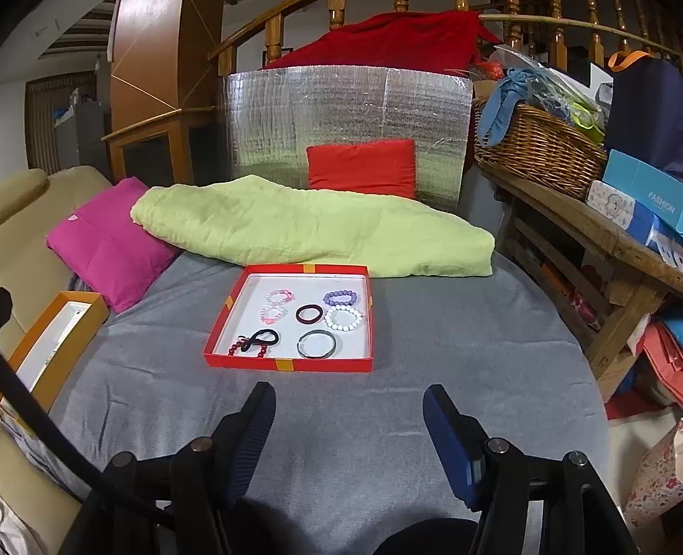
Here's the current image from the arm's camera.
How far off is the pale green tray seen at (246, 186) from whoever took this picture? I can't spot any pale green tray.
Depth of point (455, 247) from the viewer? 0.624 m
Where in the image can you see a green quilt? (314, 228)
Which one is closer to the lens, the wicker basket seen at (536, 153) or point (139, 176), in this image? the wicker basket seen at (536, 153)
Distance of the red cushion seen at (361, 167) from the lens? 1.038 m
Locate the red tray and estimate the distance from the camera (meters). (290, 366), 0.411 m
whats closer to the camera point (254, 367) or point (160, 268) point (254, 367)
